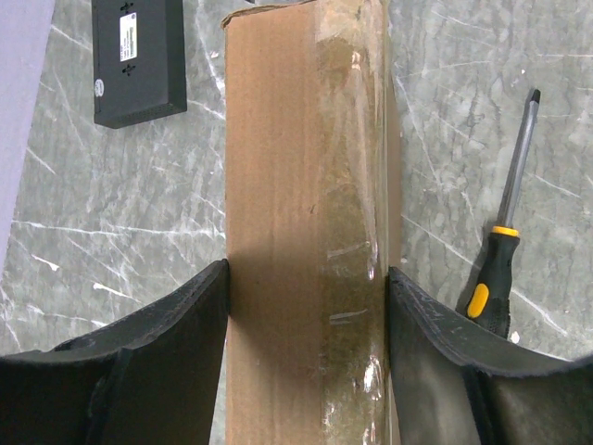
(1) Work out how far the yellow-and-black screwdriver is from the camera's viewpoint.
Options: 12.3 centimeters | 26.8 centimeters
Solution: 26.8 centimeters
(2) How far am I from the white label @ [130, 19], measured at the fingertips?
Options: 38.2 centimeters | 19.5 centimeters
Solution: 38.2 centimeters
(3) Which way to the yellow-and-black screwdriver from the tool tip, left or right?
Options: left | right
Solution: right
